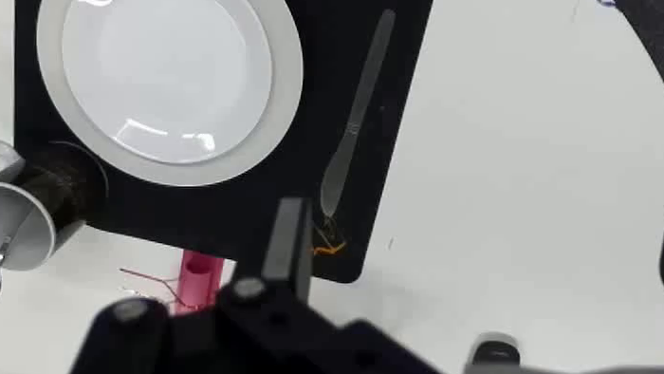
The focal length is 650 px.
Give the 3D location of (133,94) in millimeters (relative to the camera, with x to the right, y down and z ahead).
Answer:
(-186, -88, 614)

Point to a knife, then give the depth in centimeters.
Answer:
[359, 111], 60.9 centimeters

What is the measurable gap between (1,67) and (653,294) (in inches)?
26.88

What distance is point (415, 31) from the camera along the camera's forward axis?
56.9 cm

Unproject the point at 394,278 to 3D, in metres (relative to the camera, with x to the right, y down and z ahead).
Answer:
(0.066, 0.095, 0.685)

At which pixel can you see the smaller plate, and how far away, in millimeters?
(168,68), 602 millimeters

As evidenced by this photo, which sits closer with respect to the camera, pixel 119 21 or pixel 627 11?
pixel 119 21

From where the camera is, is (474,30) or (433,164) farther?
(433,164)

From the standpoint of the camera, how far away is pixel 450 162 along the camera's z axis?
0.62m

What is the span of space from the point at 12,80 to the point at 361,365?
0.65 m

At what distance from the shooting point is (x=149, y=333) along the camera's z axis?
0.11m

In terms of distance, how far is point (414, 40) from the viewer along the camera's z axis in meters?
0.57

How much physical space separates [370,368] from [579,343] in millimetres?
666

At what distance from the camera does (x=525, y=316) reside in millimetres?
684

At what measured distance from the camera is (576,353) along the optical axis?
696 millimetres

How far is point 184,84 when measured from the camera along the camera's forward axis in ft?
1.99

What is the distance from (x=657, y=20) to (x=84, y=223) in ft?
3.74

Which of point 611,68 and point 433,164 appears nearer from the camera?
point 611,68

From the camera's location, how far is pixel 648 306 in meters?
0.66
